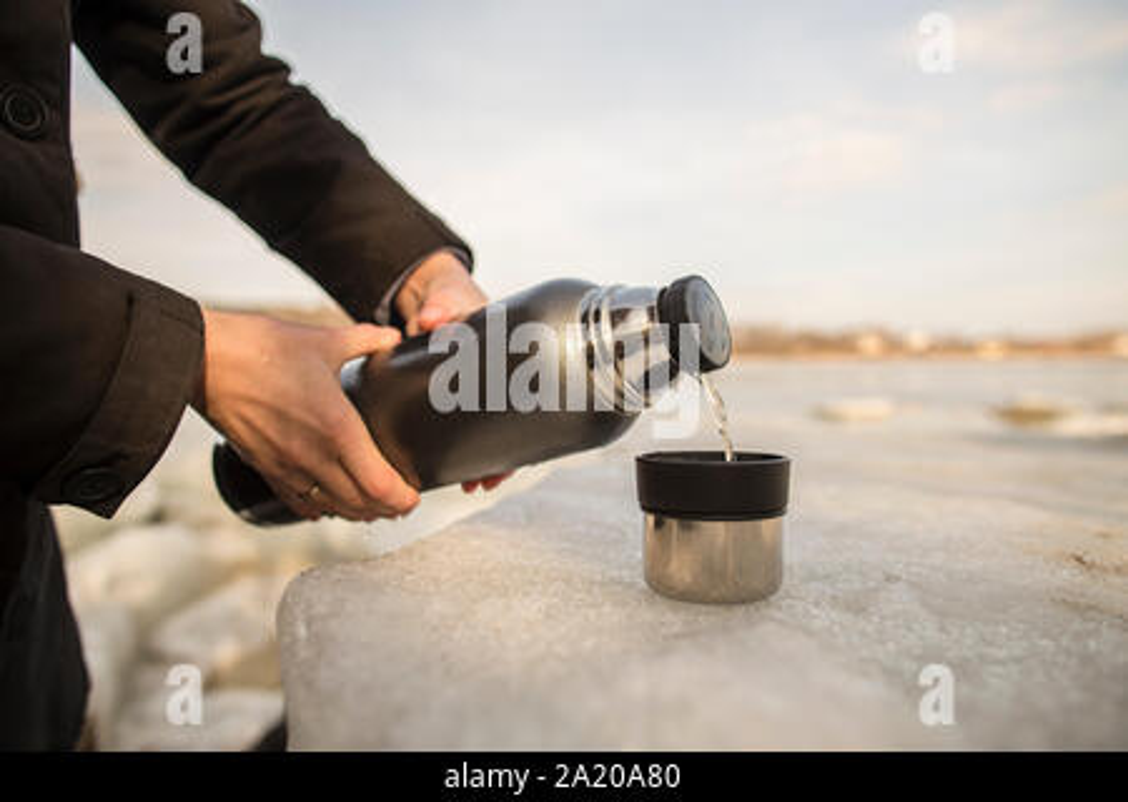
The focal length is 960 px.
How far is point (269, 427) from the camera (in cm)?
51.1
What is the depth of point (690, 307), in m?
0.465
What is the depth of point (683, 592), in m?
0.468
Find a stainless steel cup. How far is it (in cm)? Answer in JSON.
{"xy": [713, 525], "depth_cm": 46.2}
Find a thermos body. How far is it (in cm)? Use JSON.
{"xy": [500, 427], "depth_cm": 53.0}
